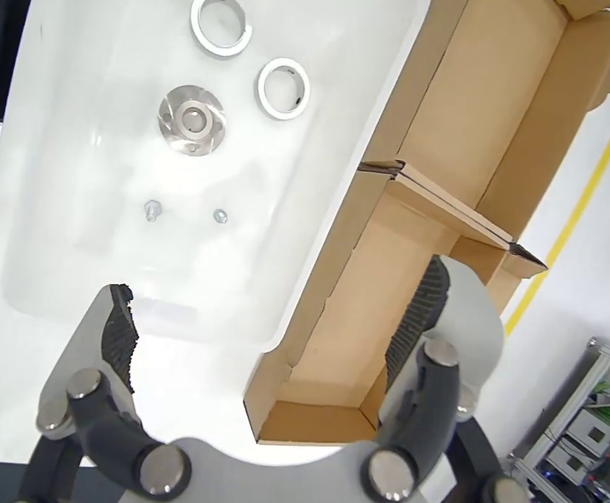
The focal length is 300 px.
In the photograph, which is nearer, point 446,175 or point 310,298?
point 310,298

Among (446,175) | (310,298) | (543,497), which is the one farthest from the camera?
(543,497)

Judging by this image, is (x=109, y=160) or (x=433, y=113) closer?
(x=109, y=160)

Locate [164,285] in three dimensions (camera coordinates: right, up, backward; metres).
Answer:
(-0.145, -0.035, -0.296)

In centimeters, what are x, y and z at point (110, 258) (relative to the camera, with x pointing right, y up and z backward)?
(-18.3, -0.6, -26.8)

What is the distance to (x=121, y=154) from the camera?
247mm

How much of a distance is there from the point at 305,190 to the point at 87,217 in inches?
8.04

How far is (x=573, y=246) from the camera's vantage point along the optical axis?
1846 mm

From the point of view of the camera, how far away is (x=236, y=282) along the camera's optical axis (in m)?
0.33

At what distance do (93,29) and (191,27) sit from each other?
0.07 m

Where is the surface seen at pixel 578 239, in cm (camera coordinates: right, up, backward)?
(162.1, 7.5, -184.1)

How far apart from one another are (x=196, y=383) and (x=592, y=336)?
3132 mm

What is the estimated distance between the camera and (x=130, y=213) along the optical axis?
26.3 cm

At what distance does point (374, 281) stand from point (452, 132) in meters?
0.20

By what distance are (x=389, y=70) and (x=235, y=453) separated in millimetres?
513

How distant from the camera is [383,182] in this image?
0.29 meters

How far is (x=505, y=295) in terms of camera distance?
58.0cm

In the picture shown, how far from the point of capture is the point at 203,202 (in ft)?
0.94

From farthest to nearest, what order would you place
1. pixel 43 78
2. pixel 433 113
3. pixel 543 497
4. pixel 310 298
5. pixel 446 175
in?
pixel 543 497 → pixel 446 175 → pixel 433 113 → pixel 310 298 → pixel 43 78

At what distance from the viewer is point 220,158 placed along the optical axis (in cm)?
28.0

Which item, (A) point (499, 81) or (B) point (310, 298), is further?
(A) point (499, 81)

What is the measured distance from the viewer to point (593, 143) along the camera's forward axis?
63.75 inches

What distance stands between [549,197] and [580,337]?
1.38m
